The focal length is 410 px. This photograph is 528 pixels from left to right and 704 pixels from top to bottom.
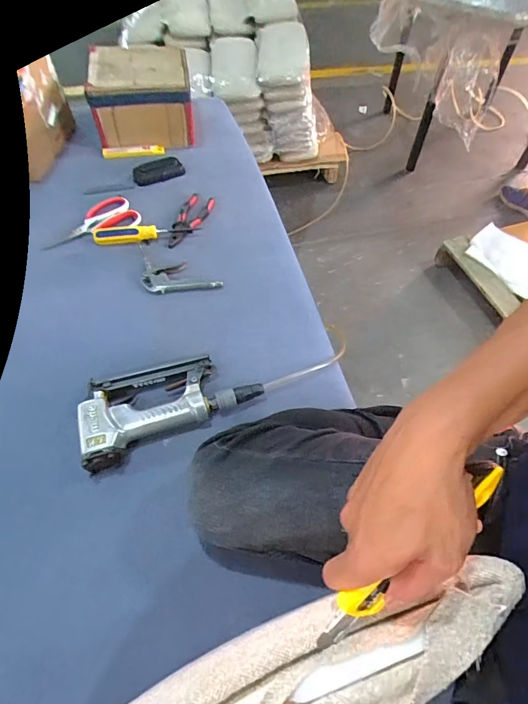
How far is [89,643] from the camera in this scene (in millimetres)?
450

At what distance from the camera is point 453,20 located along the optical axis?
1572mm

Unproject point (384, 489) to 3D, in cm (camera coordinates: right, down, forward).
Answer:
(7.4, 8.4, 25.2)

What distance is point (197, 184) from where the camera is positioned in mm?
883

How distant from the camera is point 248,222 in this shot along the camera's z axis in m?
0.822

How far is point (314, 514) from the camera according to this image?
16.14 inches

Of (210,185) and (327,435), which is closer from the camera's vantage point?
(327,435)

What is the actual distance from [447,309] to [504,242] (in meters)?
0.334

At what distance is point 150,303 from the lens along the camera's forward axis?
2.313ft

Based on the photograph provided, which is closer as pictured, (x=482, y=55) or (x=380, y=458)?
(x=380, y=458)

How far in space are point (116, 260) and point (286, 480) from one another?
0.544 metres

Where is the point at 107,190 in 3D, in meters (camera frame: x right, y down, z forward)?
(-0.336, -0.346, 0.882)

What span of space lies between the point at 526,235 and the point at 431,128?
26.74 inches

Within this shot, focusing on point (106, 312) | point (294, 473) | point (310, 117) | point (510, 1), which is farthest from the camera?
point (310, 117)

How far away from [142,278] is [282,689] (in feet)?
2.054

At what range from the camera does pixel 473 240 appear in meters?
1.692

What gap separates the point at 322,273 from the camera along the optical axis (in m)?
1.835

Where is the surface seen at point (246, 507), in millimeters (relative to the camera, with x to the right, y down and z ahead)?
(-18, 161, 426)

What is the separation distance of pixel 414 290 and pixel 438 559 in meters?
1.694

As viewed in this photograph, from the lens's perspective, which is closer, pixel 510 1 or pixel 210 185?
pixel 210 185

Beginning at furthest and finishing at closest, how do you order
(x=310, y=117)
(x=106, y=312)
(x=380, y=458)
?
(x=310, y=117)
(x=106, y=312)
(x=380, y=458)

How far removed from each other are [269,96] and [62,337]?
168.5 centimetres

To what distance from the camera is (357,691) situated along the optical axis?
0.872 feet
